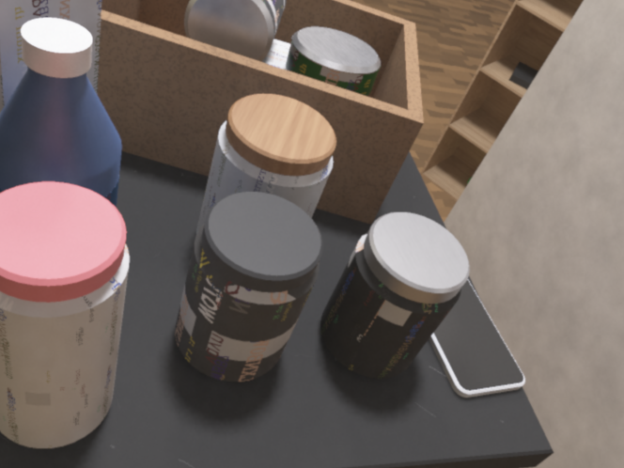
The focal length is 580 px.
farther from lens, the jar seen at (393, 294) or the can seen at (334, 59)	the can
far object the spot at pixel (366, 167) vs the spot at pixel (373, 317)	the spot at pixel (366, 167)
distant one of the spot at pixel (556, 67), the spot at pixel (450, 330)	the spot at pixel (556, 67)
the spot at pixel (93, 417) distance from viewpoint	33.4 cm
